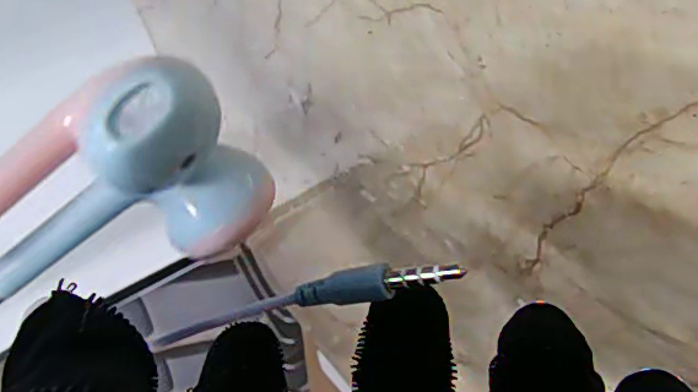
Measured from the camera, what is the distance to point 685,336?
0.18 metres

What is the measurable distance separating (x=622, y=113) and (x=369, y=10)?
0.13 metres

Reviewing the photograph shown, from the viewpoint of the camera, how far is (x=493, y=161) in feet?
0.77

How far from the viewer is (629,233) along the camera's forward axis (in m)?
0.18

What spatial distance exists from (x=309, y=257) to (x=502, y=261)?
0.35 metres

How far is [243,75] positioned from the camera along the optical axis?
1.610ft

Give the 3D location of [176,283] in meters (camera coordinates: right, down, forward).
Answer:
(-0.253, 0.131, 0.986)

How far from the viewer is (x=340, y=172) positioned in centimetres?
39.7

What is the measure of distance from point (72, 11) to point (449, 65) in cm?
138.4

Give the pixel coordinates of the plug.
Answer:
(377, 279)

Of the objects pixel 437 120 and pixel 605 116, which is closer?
pixel 605 116

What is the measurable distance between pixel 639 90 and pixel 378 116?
160 millimetres

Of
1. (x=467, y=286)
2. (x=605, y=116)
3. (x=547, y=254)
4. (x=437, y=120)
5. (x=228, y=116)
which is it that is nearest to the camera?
(x=605, y=116)

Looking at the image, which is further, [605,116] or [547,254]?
[547,254]

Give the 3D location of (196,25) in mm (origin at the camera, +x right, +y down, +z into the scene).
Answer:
(-116, -128, 539)

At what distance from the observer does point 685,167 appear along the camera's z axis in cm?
15.7

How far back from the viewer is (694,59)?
0.14 metres

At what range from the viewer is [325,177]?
430 mm
